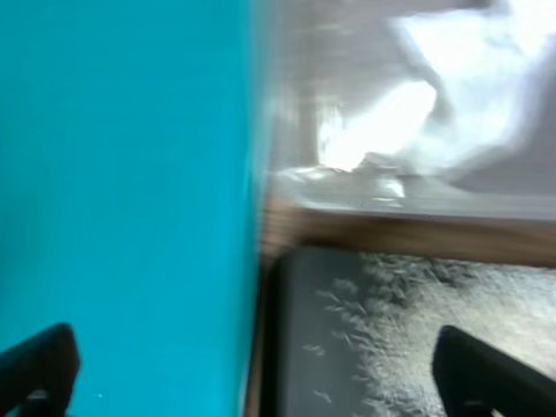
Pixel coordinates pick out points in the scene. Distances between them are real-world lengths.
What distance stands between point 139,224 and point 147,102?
9.3 centimetres

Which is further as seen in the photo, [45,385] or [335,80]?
[335,80]

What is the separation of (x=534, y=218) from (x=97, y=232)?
11.95 inches

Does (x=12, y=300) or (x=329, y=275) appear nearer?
(x=329, y=275)

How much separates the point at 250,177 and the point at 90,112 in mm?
142

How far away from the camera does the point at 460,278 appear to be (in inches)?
9.33

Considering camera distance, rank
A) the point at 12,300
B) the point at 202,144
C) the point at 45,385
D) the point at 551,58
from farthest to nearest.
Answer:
the point at 12,300
the point at 202,144
the point at 551,58
the point at 45,385

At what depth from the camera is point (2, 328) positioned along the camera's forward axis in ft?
1.090

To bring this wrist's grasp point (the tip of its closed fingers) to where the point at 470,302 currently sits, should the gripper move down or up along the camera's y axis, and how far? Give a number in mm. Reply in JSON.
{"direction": "down", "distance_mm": 23}

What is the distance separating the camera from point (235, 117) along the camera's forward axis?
10.21 inches

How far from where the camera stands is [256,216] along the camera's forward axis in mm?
262

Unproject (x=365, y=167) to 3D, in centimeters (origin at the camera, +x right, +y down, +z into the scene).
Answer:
(5.4, -2.6, 24.0)

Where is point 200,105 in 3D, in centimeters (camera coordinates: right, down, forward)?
(-5.5, -7.3, 26.5)

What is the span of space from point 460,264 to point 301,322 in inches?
4.28

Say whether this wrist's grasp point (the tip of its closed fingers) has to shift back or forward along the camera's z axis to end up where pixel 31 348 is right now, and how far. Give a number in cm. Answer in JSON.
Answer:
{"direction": "back", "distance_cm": 2.0}

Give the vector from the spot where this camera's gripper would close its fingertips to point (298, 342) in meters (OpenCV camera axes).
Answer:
(0.020, 0.060, 0.171)

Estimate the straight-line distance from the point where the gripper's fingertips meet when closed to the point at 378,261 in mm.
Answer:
169

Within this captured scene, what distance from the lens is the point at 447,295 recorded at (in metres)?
0.240

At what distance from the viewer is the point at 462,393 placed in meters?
0.085

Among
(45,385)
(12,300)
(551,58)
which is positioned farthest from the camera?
(12,300)

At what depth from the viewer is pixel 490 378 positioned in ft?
0.247

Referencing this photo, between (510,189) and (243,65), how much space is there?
18.2 cm

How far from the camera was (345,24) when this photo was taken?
23.1 cm

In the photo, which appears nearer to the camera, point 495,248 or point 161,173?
point 495,248

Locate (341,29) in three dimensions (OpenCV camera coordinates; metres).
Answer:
(0.038, -0.110, 0.232)

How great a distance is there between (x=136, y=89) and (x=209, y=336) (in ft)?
0.637

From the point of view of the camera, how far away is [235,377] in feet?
0.917
